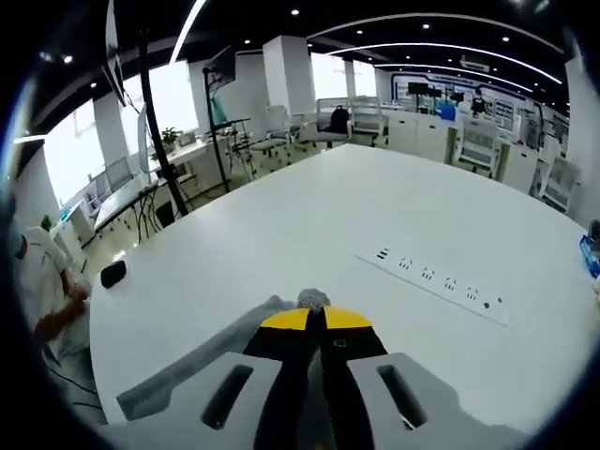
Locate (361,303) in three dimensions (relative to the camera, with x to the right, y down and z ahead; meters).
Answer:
(0.069, 0.114, 0.243)

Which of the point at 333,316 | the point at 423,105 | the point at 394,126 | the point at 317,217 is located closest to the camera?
the point at 333,316

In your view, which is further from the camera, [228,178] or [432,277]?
[228,178]

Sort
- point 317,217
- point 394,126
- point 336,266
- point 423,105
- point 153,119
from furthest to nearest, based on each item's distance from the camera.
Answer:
point 423,105 > point 394,126 > point 153,119 > point 317,217 > point 336,266

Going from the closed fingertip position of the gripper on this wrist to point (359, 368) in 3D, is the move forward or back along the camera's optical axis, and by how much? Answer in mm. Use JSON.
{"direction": "back", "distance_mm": 78}

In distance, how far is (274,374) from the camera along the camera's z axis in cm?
4.8

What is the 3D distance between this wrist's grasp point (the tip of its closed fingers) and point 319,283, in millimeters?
158

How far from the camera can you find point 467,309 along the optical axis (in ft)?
0.623

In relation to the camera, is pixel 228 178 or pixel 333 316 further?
pixel 228 178

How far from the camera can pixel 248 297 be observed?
10.57 inches

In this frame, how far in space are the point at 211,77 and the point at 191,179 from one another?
2.349 meters

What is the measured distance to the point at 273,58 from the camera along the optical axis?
3245 millimetres

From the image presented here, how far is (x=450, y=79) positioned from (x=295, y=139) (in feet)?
18.284

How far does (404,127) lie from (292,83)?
2.737 metres

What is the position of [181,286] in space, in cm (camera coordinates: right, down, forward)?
(-23.4, 12.4, 28.9)

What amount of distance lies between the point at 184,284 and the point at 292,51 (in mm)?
4780

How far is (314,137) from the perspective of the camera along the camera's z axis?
2.498 meters

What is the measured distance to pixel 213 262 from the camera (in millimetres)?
338

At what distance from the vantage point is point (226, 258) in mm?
344

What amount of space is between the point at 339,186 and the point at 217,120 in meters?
1.470

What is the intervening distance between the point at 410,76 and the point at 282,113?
5484 millimetres

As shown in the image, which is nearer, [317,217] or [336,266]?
[336,266]

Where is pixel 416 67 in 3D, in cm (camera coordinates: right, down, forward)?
(373.0, -526.1, 463.5)

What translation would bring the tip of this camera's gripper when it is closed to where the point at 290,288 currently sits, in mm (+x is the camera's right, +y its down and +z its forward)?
(-40, 48, 150)

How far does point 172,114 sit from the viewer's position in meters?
3.087

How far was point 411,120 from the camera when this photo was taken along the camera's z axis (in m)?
2.000

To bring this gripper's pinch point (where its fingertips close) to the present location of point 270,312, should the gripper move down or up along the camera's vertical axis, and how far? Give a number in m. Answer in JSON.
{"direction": "down", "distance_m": 0.074}
